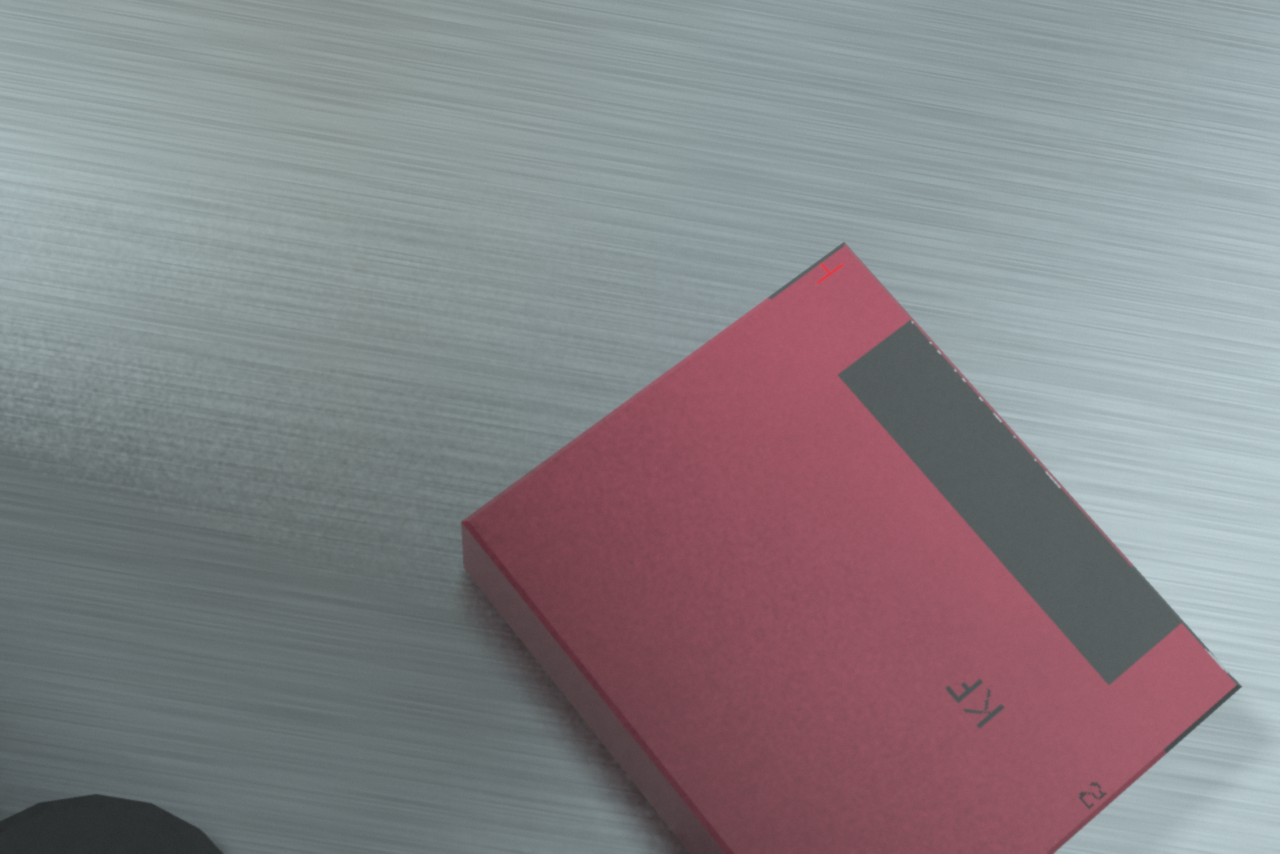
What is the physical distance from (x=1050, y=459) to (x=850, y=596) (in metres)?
0.056

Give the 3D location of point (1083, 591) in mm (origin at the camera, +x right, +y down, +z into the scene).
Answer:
(64, 24, 266)

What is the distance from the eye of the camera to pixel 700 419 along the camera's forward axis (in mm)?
271

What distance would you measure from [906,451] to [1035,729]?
44mm

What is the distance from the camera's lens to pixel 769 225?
0.312m

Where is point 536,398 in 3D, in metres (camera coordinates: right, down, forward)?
(-0.017, -0.005, 0.298)

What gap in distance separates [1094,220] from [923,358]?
5.9 cm

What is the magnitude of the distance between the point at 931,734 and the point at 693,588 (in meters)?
0.039

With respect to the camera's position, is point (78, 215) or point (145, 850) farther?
point (78, 215)

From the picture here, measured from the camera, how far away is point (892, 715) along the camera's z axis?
25.8 cm

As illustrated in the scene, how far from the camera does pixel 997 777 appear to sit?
10.10 inches

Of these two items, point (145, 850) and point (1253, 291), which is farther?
point (1253, 291)

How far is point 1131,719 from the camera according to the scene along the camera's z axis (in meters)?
0.261

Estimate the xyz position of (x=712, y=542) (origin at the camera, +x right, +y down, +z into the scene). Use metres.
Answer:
(0.010, 0.017, 0.265)

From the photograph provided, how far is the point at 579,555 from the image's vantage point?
263 millimetres

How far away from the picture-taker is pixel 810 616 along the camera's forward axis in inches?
10.32

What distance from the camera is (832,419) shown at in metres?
0.272

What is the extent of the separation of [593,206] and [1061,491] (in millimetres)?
93

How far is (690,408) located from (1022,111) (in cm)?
9.5

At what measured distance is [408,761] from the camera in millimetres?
277
